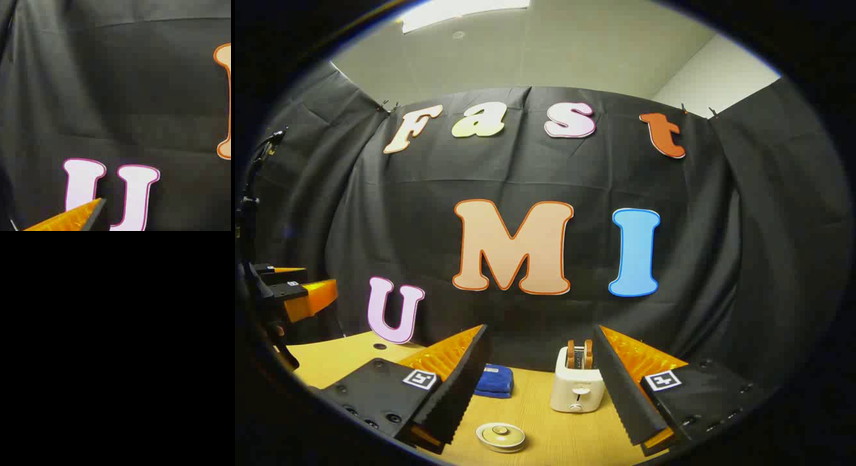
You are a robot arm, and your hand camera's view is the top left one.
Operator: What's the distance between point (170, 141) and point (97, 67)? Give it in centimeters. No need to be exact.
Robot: Around 30 cm
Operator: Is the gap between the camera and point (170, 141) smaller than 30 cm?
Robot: No
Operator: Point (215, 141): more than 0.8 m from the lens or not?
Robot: No
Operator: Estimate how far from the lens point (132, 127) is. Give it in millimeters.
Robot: Around 625 mm
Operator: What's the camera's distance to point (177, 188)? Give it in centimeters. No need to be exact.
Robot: Around 58 cm
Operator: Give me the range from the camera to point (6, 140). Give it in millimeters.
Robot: Around 750 mm
